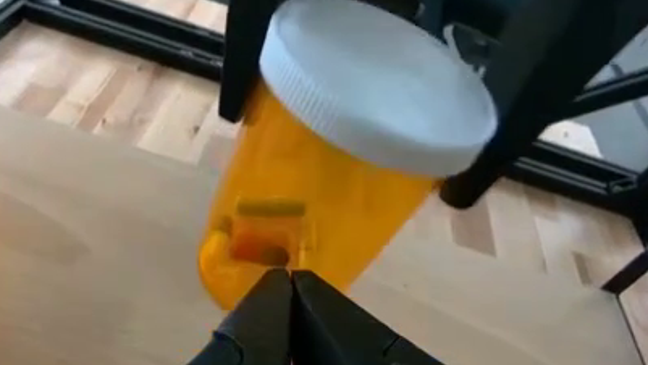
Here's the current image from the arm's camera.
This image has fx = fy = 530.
pixel (49, 186) observed depth: 21 centimeters
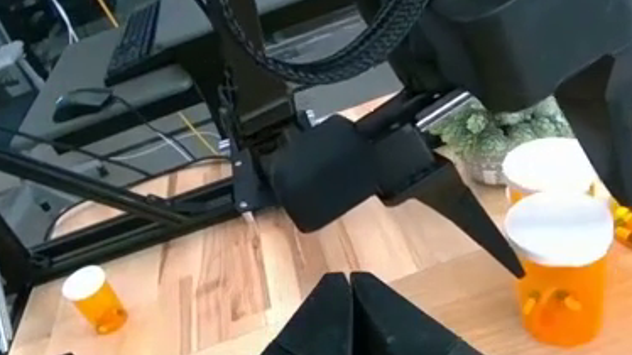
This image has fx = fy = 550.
pixel (288, 26) observed depth: 99 centimeters
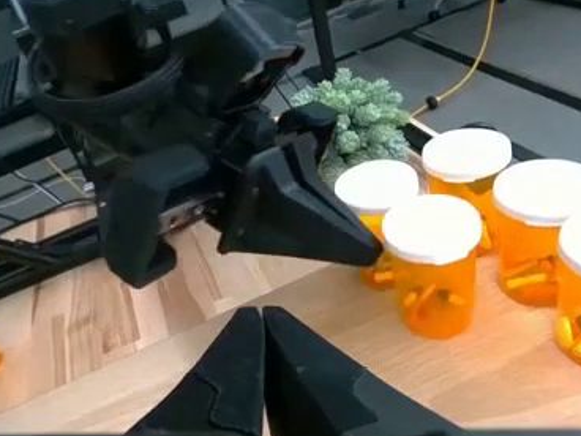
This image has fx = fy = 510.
pixel (494, 13) observed depth: 319 centimeters
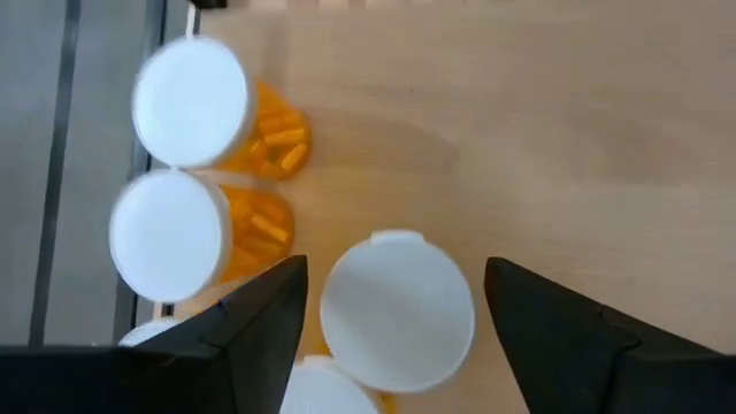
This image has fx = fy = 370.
pixel (687, 270) observed depth: 14 centimeters
